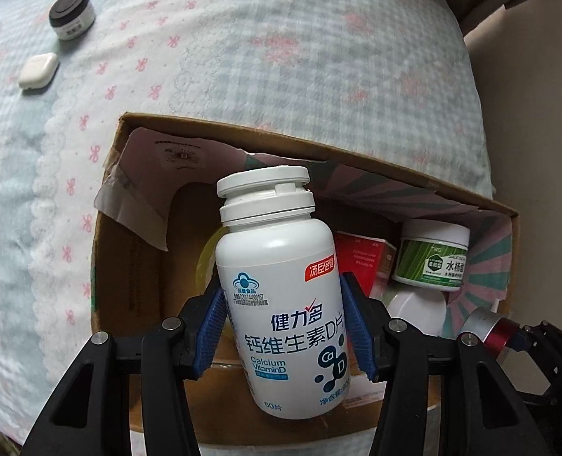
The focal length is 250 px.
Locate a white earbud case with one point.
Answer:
(38, 70)

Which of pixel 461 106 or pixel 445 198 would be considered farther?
pixel 461 106

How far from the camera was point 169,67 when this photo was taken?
0.200 metres

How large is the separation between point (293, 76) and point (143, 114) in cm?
18.5

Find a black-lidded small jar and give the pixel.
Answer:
(72, 14)

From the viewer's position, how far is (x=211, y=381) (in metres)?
0.169

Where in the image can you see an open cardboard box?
[368, 166]

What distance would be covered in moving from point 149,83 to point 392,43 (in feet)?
1.041

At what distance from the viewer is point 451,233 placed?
0.601 ft

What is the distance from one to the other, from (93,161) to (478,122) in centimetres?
53.8

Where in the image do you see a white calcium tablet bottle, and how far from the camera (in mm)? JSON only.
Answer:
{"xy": [282, 290], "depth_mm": 90}

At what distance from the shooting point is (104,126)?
188 mm

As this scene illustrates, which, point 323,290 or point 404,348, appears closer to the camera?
point 404,348

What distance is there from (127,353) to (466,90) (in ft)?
1.716

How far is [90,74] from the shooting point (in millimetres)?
177

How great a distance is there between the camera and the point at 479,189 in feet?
0.983

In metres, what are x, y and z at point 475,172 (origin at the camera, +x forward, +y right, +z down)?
(0.301, 0.303, -0.083)

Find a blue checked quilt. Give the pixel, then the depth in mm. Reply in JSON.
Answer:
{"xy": [265, 63], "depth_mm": 219}

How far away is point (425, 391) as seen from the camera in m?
0.050

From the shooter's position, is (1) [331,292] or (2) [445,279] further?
(2) [445,279]

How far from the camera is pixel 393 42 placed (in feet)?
0.854

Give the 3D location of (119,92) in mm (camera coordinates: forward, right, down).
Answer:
(190, -165, -134)
